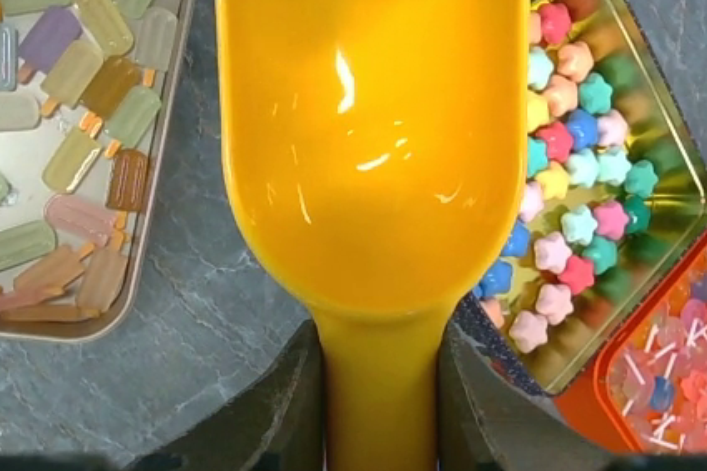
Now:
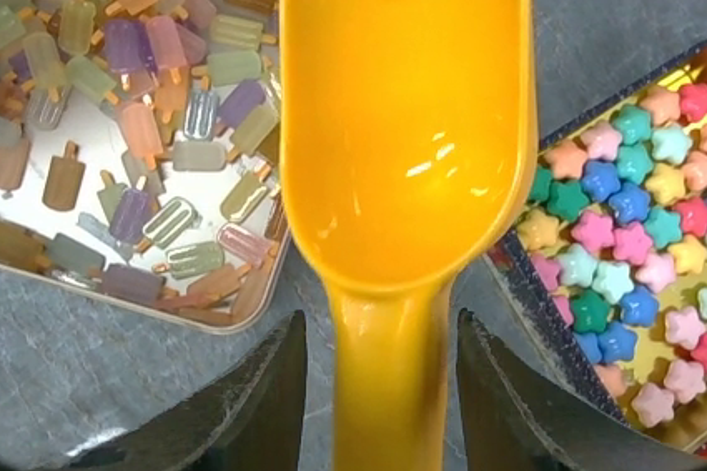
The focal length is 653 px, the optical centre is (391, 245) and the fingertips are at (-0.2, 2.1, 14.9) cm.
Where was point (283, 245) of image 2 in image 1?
[135, 216]
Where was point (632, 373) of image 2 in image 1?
[507, 302]
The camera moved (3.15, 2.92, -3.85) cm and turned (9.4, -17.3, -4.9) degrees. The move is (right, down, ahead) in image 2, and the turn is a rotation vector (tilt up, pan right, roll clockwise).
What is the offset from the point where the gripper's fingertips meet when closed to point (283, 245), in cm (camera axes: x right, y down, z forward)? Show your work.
In image 1: (135, 216)
Lens distortion: small
With the camera's turn undone = (135, 216) rotated by (-9.4, 17.3, 4.9) degrees = (342, 310)
Shift in y = 310 - 245 = 65 px
Pixels from centre = 310 - 245 = 65 px
Depth = (focal length · move down - pixels from centre · move ahead) / shift = (653 · 2.92 - 65 · (-3.85)) / 65 = (1906.76 - (-250.25)) / 65 = 2157.01 / 65 = 33.2 cm
Right of the camera = (x - centre x) · depth / focal length = (283 - 391) · 33.2 / 653 = -5.5 cm
Down from the camera = (y - centre y) · depth / focal length = (245 - 245) · 33.2 / 653 = 0.0 cm
From the fingertips = (right, down, depth) - fingertips = (-5.5, 0.0, 33.2) - (-0.2, 2.1, 14.9) = (-5.3, -2.1, 18.3) cm
Is that point where the fingertips would close? no
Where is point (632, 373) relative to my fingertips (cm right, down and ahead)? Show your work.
In image 1: (507, 302)
Lens distortion: small
With the camera's turn undone = (507, 302) rotated by (-9.4, 17.3, 4.9) degrees = (726, 446)
Shift in x = 726 - 632 = 94 px
Pixels from centre = 726 - 391 = 335 px
Depth = (focal length · move right - pixels from centre · move ahead) / shift = (653 · 3.15 - 335 · (-3.85)) / 94 = (2056.95 - (-1289.75)) / 94 = 3346.7 / 94 = 35.6 cm
Right of the camera ≈ 13.3 cm
Down from the camera ≈ 7.1 cm
From the fingertips = (right, down, depth) - fingertips = (13.3, 7.1, 35.6) - (-0.2, 2.1, 14.9) = (13.5, 5.0, 20.7) cm
Is that point where the fingertips would close? no
